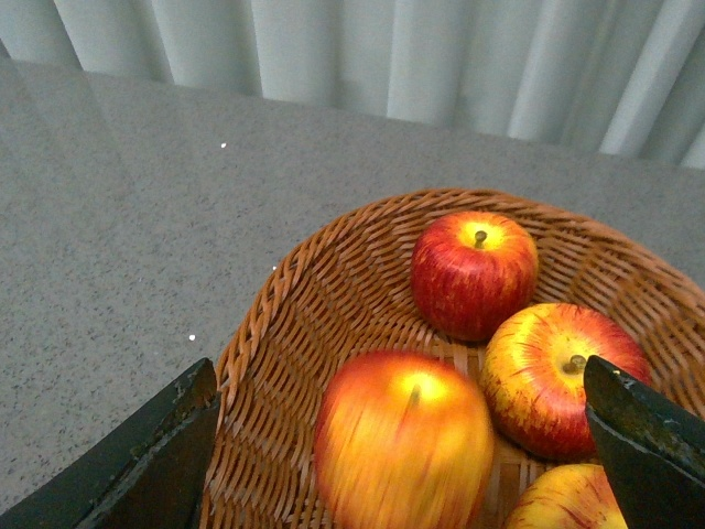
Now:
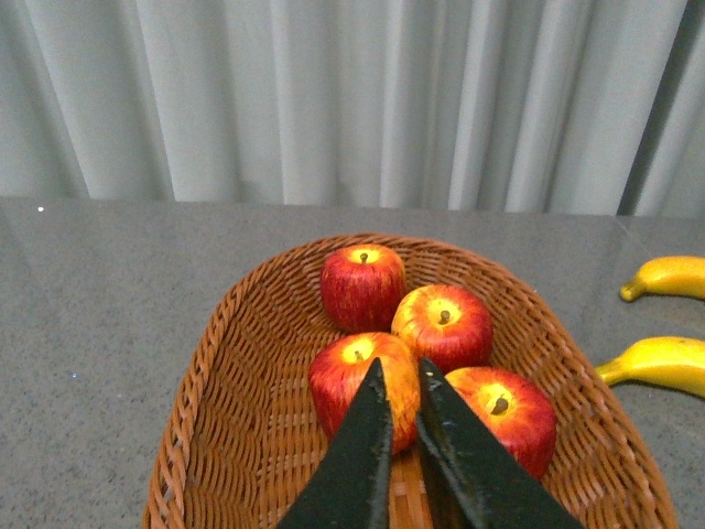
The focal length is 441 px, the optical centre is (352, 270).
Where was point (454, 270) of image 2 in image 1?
[609, 270]
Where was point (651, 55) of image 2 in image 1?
out of view
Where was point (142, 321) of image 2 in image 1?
[197, 255]
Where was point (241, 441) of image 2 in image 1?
[272, 476]
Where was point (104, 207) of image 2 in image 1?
[185, 97]
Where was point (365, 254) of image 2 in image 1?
[483, 231]
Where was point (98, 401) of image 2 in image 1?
[131, 356]
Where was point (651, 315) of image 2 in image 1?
out of view
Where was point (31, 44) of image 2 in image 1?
out of view
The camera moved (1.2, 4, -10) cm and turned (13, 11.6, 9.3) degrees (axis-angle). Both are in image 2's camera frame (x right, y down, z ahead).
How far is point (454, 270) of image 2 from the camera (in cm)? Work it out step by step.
In image 1: (609, 270)
Lens distortion: small
Corrected for the turn = (609, 270) rotated by (-13, -11.6, -9.3) degrees = (508, 335)
Shift in y = 335 - 270 = 65 px
Pixels from centre = 335 - 270 = 65 px
Depth = (focal length * move down - pixels from centre * move ahead) / shift = (441 * 4 - 65 * (-10)) / 65 = (1764 - (-650)) / 65 = 2414 / 65 = 37.1 cm
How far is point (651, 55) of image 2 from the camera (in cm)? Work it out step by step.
In image 1: out of view, so can't triangulate
Estimated depth ≈ 50.2 cm
